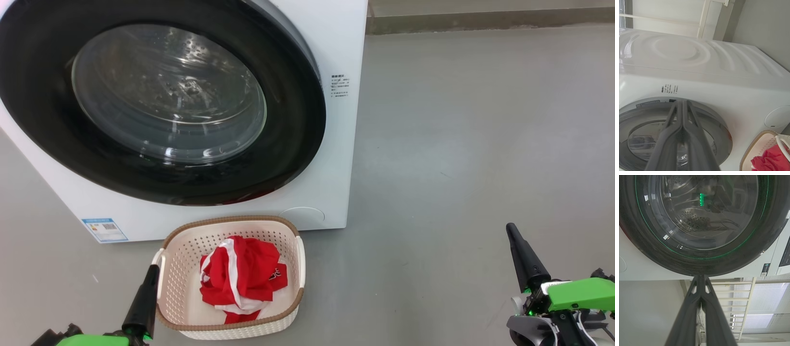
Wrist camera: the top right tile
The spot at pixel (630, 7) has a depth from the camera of 112.6 cm.
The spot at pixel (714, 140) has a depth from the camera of 49.2 cm.
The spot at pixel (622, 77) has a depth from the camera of 37.9 cm.
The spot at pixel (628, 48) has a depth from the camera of 52.1 cm.
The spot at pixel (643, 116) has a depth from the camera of 40.9 cm.
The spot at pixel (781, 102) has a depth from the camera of 50.6 cm.
